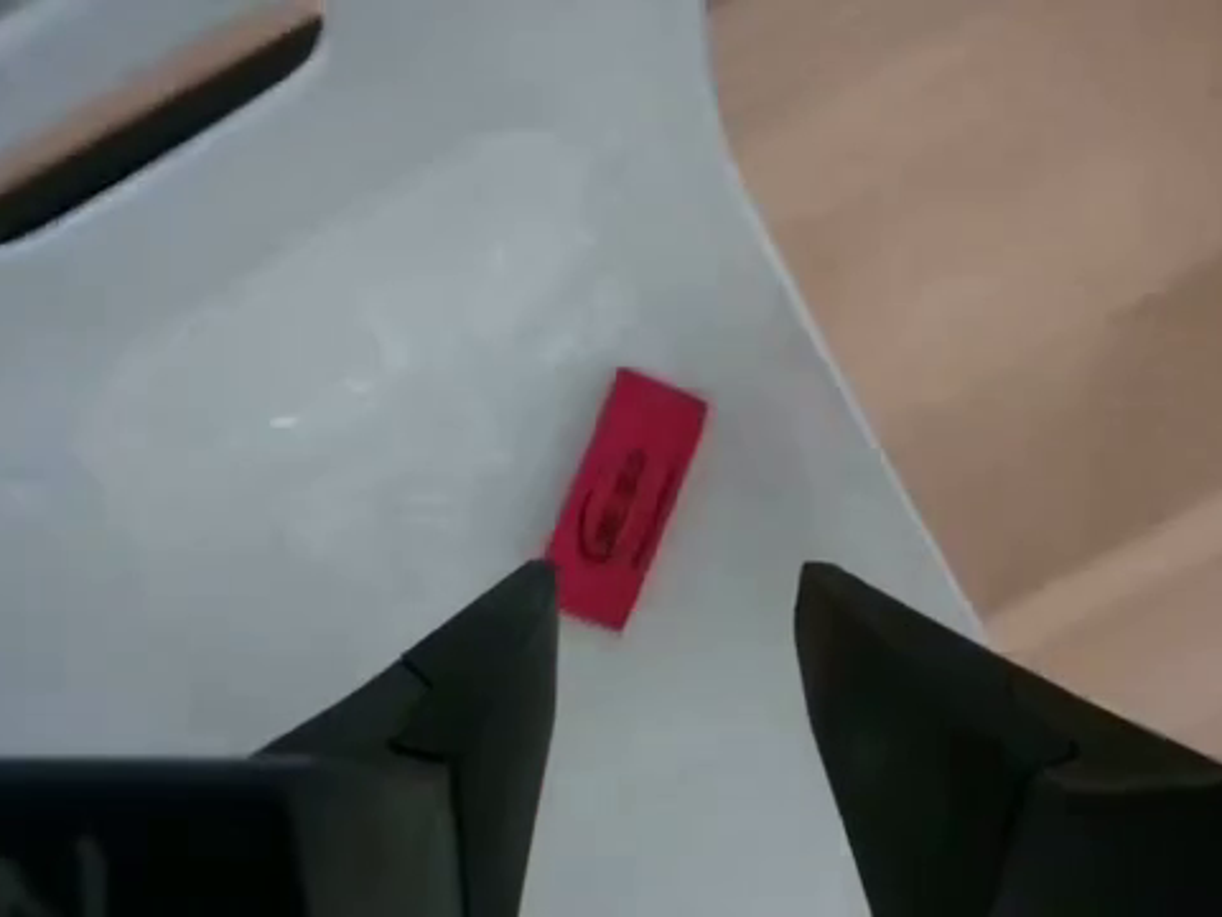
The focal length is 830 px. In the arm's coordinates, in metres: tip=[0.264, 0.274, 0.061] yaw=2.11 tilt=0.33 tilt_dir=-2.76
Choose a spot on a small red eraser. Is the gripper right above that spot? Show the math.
Small red eraser: at (650, 429)
Going straight down, the gripper lands at: (640, 555)
Offset right in the picture: about 0.002 m
Offset up in the picture: about 0.025 m
Picture right, in the arm's axes = (cos(yaw), sin(yaw)) = (cos(2.11), sin(2.11)) = (-0.513, 0.858)
Picture up, in the arm's axes = (-sin(yaw), cos(yaw)) = (-0.858, -0.513)
Move = offset right * picture right + offset up * picture up = 0.002 * (-0.513, 0.858) + 0.025 * (-0.858, -0.513) = (-0.022, -0.011) m
Target = tip + move = (0.264, 0.274) + (-0.022, -0.011) = (0.242, 0.263) m
Length of the move = sqrt((-0.022)^2 + (-0.011)^2) = 0.025 m
Lined up (within 0.02 m)? 0.025 >= 0.02, so no
